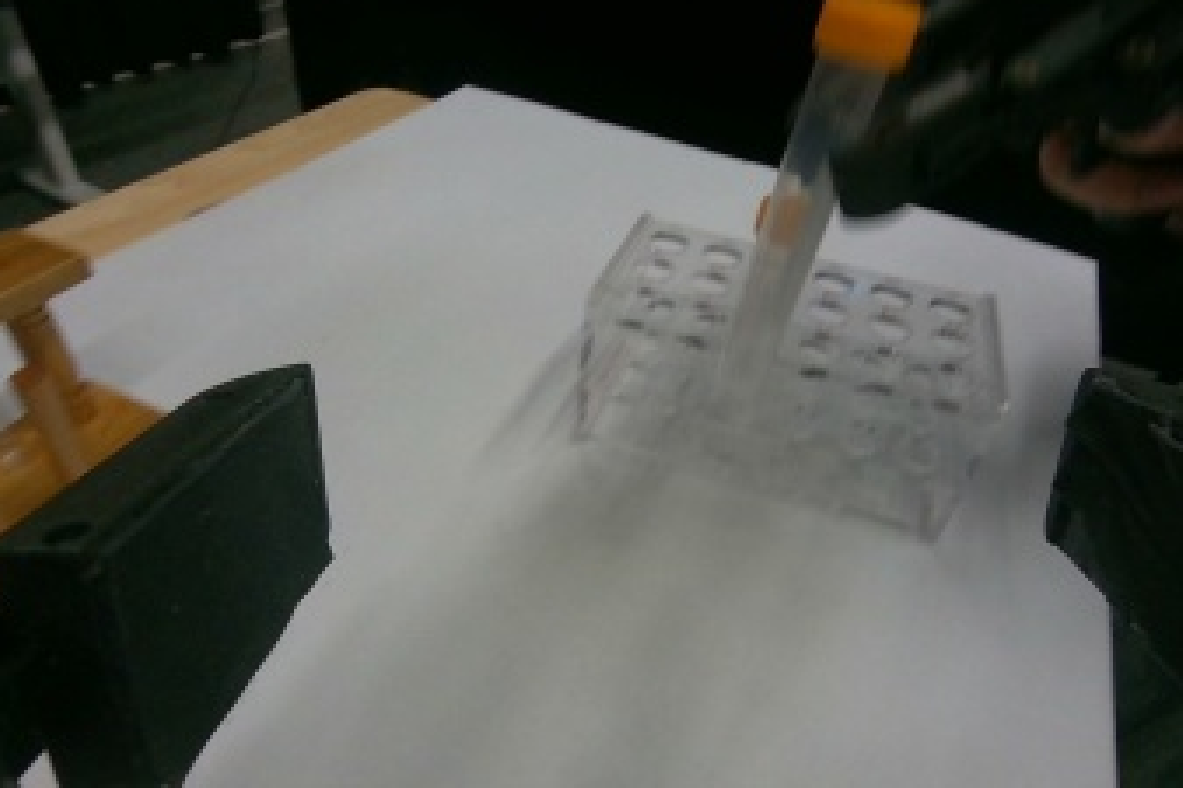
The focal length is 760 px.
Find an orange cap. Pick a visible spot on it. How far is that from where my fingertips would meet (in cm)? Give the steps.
Where the fingertips would meet: at (680, 418), depth ~ 11.4 cm
Orange cap: at (869, 12), depth ~ 16.0 cm
Forward = object depth - fingertip depth = 16.0 - 11.4 = 4.6 cm
Right of the fingertips ~ 4.4 cm
Down from the fingertips ~ -8.3 cm
Total distance = sqrt(forward**2 + right**2 + down**2) = sqrt(4.6**2 + 4.4**2 + (-8.3)**2) = 10.5 cm
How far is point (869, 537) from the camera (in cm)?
30.3
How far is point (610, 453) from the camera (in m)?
0.327
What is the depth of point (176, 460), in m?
0.065
